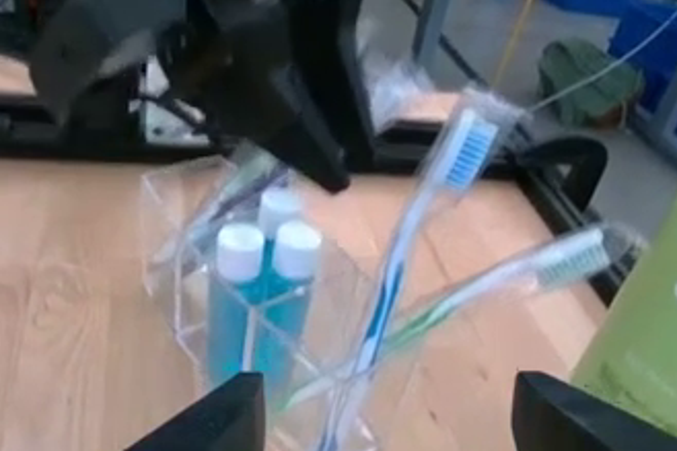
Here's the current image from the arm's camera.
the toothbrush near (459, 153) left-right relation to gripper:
Right.
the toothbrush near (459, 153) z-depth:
243 mm.
